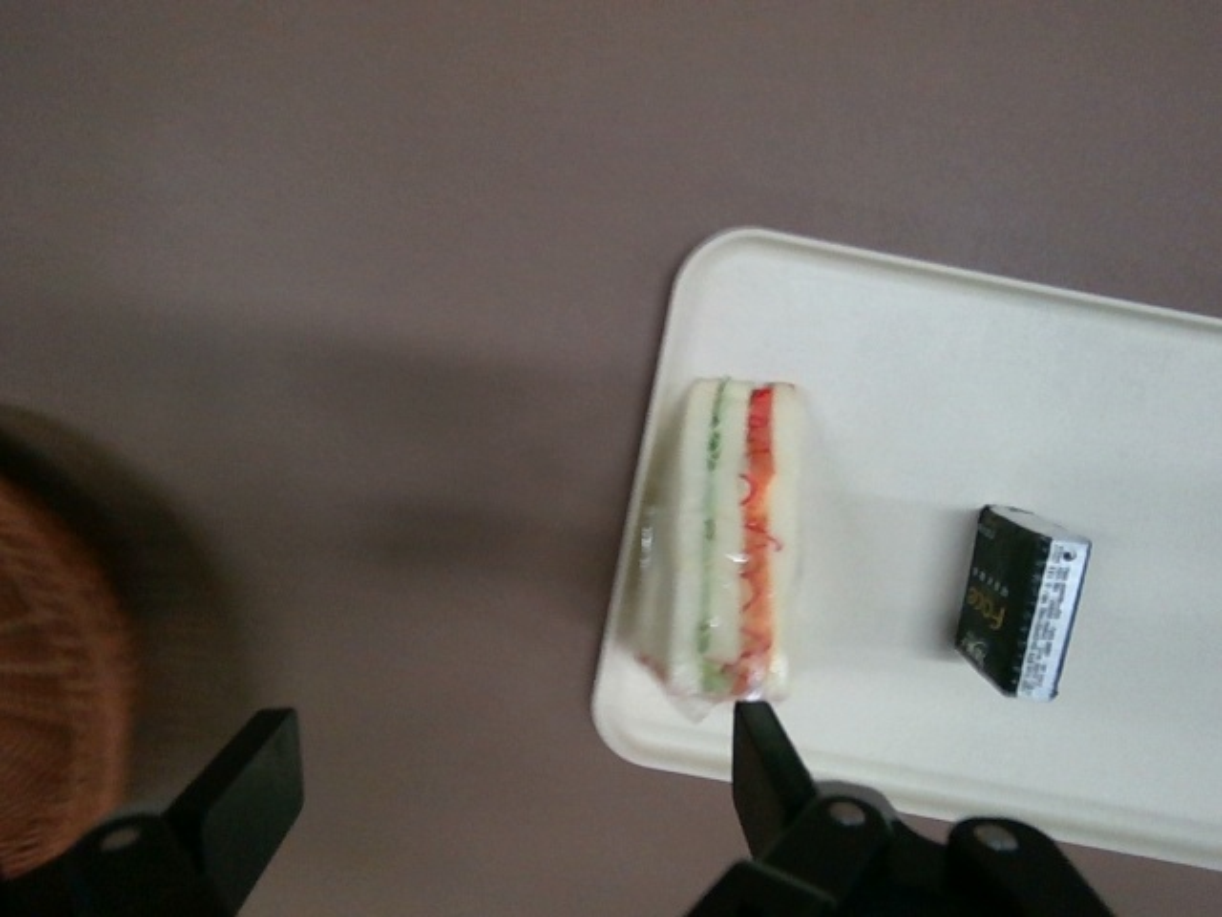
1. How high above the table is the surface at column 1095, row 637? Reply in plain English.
Its height is 0.0 centimeters.
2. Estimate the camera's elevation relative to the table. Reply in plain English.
The camera is at 35.3 centimeters.
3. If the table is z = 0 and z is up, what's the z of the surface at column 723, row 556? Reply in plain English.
Its height is 7.3 centimeters.
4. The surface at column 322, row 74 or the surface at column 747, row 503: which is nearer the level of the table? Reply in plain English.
The surface at column 322, row 74 is lower.
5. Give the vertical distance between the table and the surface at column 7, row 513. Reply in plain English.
It's 5.5 centimeters up.
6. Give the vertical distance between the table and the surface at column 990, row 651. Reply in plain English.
It's 3.9 centimeters up.
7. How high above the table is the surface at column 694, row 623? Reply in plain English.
It's 8.9 centimeters up.
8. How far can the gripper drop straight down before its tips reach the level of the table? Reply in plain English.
The tips are 20.2 centimeters up.
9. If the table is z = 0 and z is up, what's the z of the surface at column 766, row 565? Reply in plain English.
It's 7.5 centimeters up.
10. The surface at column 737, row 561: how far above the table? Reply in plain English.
It's 7.4 centimeters up.
